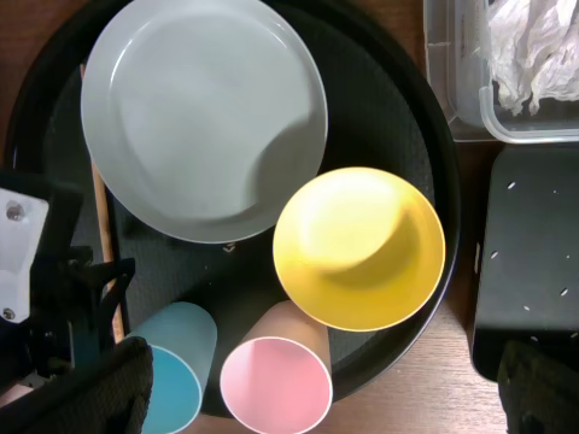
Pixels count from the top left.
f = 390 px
what's the real distance the surface at (549, 91) to the surface at (437, 323)
Answer in a sentence. It comes to 0.200m.
Please compute the straight-line distance between the surface at (291, 304) and the surface at (504, 163). Tell me briefly. About 0.204m.
Are the camera and the surface at (437, 323) less than 0.72m apart? Reply YES or NO. YES
Compute the depth of the surface at (497, 123) in camera coordinates. Answer in a sentence. It's about 0.188m away.
Guess how far the surface at (323, 363) is from the lens. Tell me briefly. Depth: 0.259m.
need distance the surface at (497, 123) to the surface at (393, 153)
Tell me briefly. Straight line: 0.112m.
